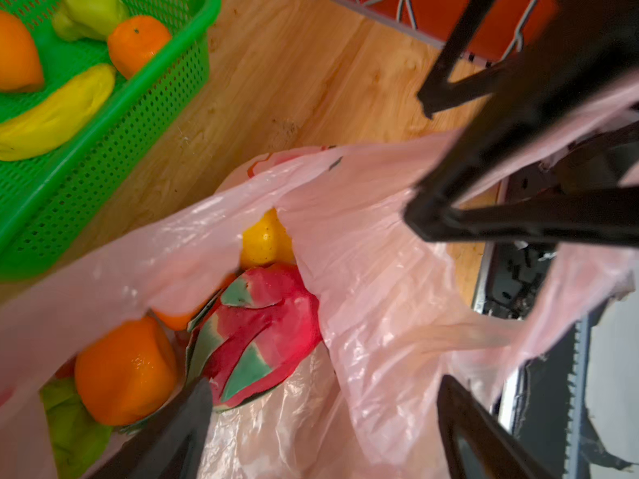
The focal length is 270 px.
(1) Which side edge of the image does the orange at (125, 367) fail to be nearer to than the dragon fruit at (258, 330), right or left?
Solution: right
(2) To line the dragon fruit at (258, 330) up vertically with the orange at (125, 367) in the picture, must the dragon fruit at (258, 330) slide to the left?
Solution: yes
